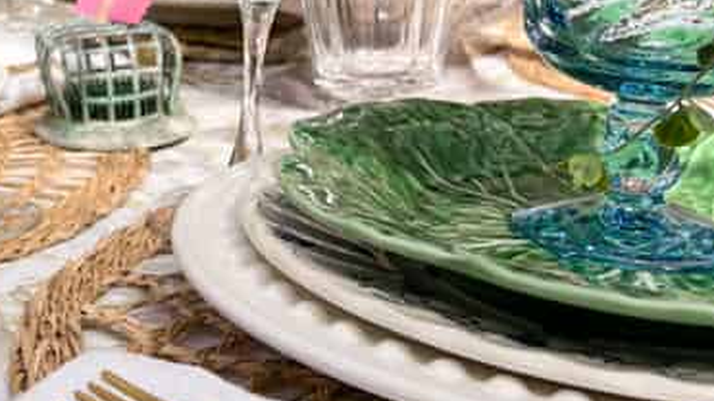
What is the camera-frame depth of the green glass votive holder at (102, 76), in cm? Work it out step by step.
Edges: (40, 78), (182, 78)
Actual size parallel to the image plane ≈ 9.1 cm
Size in the image = 182 - 40 = 142 px
Focal length ≈ 1300 px
Distance from the camera = focal length * actual size / size in the image = 1300 * 9.1 / 142 = 83.3 cm
